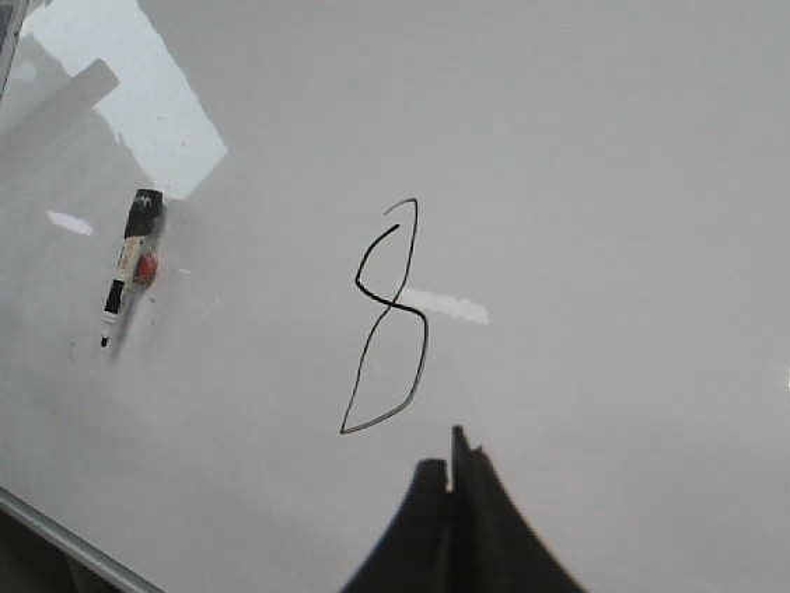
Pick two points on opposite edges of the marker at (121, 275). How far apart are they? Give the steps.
Actual size ≈ 12.5 cm
Endpoints: (102, 327), (153, 189)
Size in pixels = √((153 − 102)² + (327 − 189)²) = 147 px
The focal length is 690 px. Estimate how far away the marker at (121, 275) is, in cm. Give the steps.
Distance = focal length × actual size / size in pixels = 690 × 12.5 / 147 = 58.7 cm
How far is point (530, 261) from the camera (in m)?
0.433
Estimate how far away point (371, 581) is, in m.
0.077
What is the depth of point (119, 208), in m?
0.627
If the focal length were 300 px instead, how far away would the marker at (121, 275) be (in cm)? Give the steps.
Distance = focal length × actual size / size in pixels = 300 × 12.5 / 147 = 25.5 cm
